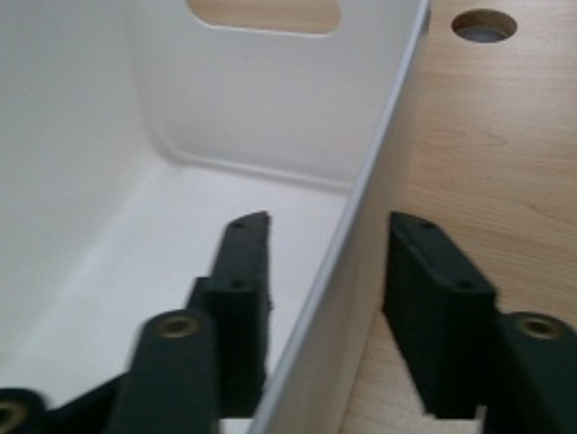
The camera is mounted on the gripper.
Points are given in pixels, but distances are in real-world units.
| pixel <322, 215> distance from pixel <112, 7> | 0.159 metres. |
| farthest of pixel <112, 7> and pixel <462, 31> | Pixel <462, 31>. |
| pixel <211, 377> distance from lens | 0.060 metres. |
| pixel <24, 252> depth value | 0.230 metres. |
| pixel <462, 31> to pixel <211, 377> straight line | 0.408 metres. |
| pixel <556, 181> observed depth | 0.270 metres. |
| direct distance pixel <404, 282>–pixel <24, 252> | 0.208 metres. |
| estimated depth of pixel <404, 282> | 0.091 metres. |
